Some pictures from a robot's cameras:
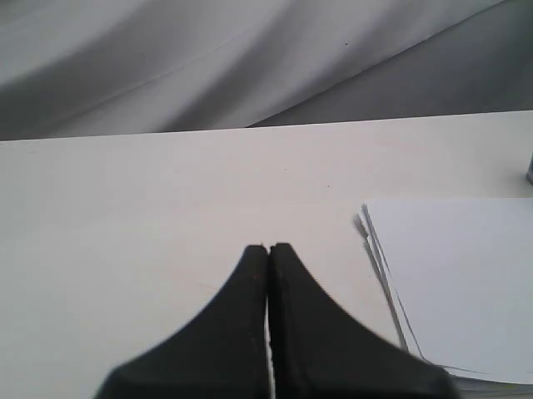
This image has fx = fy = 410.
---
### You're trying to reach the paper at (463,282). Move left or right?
right

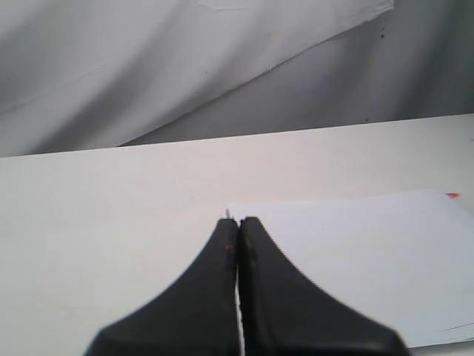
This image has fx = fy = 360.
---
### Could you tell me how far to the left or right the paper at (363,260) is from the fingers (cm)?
right 14.2 cm

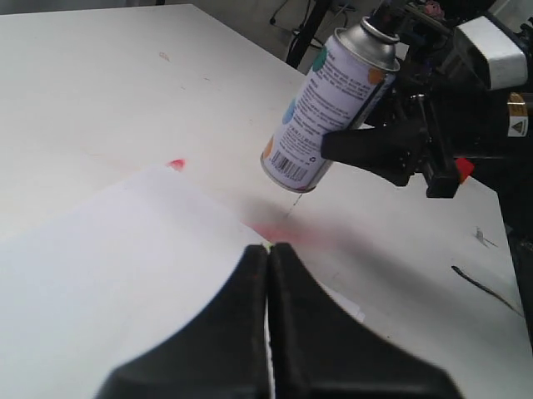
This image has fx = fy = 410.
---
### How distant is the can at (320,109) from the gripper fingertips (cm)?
20.3 cm

